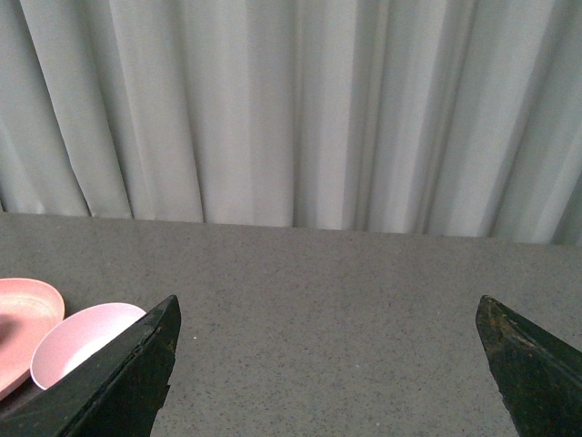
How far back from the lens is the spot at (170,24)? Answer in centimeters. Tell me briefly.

It's roughly 52.7 cm from the lens.

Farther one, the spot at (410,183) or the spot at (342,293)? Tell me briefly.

I think the spot at (410,183).

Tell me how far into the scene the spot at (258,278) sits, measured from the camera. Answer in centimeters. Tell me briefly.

56.4 cm.

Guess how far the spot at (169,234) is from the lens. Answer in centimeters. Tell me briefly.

The spot at (169,234) sits about 67.1 cm away.

